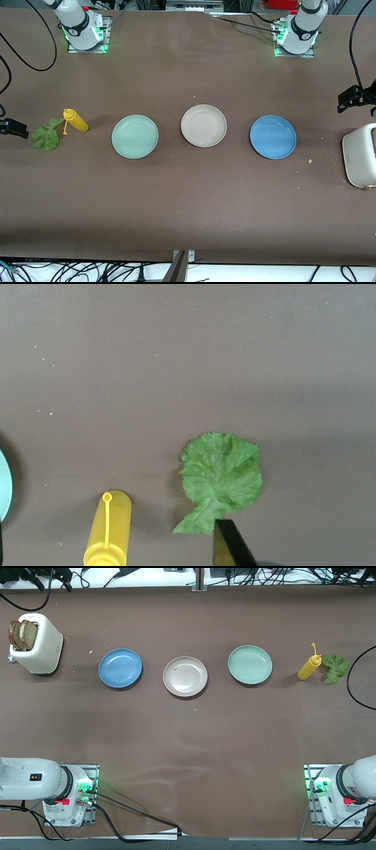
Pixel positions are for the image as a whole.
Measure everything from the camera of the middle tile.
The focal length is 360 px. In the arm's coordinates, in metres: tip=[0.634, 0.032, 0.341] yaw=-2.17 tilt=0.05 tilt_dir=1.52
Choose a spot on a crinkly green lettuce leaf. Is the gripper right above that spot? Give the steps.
Crinkly green lettuce leaf: pixel (221, 479)
Spot straight below the gripper: (135, 403)
Gap right in the image: about 0.120 m
Gap up in the image: about -0.107 m
Image right, in the arm's axes = (cos(yaw), sin(yaw)) = (cos(-2.17), sin(-2.17)) = (-0.564, -0.826)
Image up, in the arm's axes = (-sin(yaw), cos(yaw)) = (0.826, -0.564)
Move = gap right * image right + gap up * image up = 0.120 * (-0.564, -0.826) + (-0.107) * (0.826, -0.564) = (-0.156, -0.039) m
New position = tip + move = (0.634, 0.032) + (-0.156, -0.039) = (0.478, -0.007) m
Length of the move = sqrt((-0.156)^2 + (-0.039)^2) = 0.161 m
Lined up (within 0.02 m)? 0.161 >= 0.02, so no
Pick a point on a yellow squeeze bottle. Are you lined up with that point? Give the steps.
Yellow squeeze bottle: pixel (110, 538)
Spot straight below the gripper: (135, 403)
Gap right in the image: about -0.025 m
Gap up in the image: about -0.135 m
Image right, in the arm's axes = (cos(yaw), sin(yaw)) = (cos(-2.17), sin(-2.17)) = (-0.564, -0.826)
Image up, in the arm's axes = (-sin(yaw), cos(yaw)) = (0.826, -0.564)
Move = gap right * image right + gap up * image up = -0.025 * (-0.564, -0.826) + (-0.135) * (0.826, -0.564) = (-0.097, 0.097) m
New position = tip + move = (0.634, 0.032) + (-0.097, 0.097) = (0.537, 0.129) m
Length of the move = sqrt((-0.097)^2 + 0.097^2) = 0.137 m
Lined up (within 0.02 m)? 0.137 >= 0.02, so no
